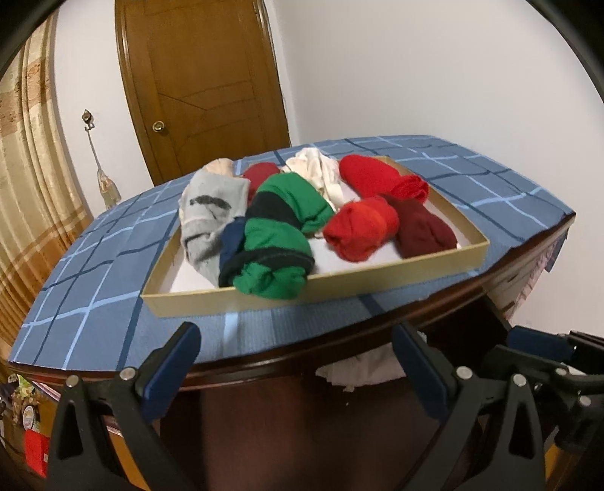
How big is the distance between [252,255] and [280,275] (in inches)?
0.87

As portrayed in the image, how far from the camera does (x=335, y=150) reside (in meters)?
0.509

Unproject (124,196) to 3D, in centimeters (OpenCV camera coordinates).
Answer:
(-96.4, -35.2, 100.7)

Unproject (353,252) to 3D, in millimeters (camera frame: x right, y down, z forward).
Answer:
(45, -5, 177)

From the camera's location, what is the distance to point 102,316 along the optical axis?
188mm

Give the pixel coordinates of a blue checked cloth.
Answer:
[94, 287]

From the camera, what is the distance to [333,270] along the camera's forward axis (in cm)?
19.5

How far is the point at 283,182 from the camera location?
19.8 centimetres

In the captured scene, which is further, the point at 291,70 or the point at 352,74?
the point at 291,70

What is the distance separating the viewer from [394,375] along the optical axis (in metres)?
0.238

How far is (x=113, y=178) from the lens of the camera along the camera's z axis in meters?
0.919

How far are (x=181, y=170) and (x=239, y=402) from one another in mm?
1262

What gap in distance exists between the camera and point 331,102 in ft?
3.236

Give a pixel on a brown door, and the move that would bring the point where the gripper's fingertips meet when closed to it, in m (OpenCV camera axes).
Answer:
(204, 83), offset (-0.507, -1.008, 0.804)

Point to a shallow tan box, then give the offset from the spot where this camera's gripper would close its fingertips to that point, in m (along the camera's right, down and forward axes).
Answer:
[378, 272], offset (0.058, -0.025, 0.024)

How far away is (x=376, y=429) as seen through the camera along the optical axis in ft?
0.654

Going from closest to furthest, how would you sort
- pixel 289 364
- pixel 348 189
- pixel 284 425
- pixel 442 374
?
pixel 442 374 → pixel 289 364 → pixel 284 425 → pixel 348 189

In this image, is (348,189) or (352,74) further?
(352,74)

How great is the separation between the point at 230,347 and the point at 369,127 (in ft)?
3.436

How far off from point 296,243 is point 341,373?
17.8cm
